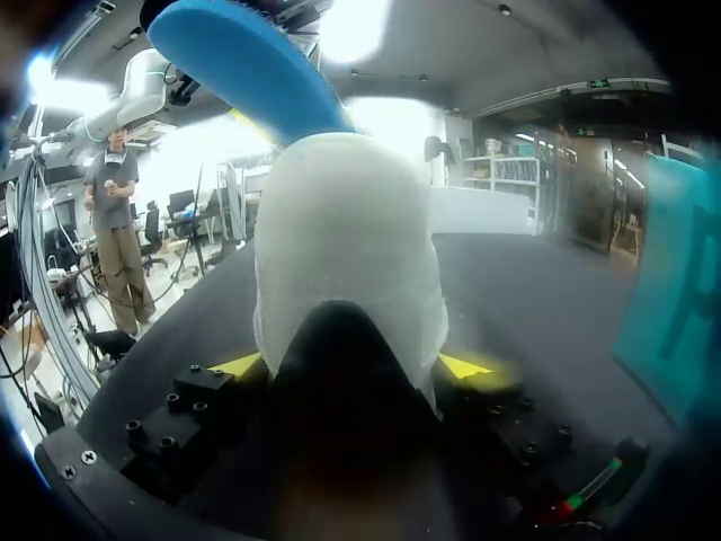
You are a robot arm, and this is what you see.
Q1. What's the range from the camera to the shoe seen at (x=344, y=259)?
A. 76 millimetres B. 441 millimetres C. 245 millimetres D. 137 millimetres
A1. A. 76 millimetres

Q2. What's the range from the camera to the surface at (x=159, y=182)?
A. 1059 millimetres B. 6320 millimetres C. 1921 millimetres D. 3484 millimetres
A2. D. 3484 millimetres

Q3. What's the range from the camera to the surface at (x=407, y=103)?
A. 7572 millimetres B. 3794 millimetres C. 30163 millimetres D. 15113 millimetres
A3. B. 3794 millimetres

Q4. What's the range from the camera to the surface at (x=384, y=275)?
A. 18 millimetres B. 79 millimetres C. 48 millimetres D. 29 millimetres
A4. B. 79 millimetres

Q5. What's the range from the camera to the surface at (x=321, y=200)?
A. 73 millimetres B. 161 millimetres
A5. A. 73 millimetres

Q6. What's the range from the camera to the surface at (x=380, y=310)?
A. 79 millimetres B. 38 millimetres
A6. A. 79 millimetres

